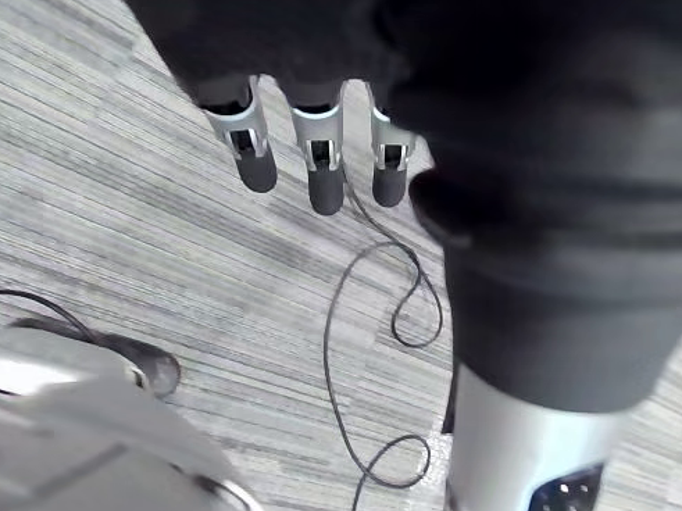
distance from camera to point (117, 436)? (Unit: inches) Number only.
7.3
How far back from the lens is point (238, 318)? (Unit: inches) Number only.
24.2
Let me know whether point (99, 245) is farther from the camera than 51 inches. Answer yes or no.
No.
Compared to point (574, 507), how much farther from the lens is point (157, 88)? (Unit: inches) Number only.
19.3
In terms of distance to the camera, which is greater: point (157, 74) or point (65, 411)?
point (157, 74)
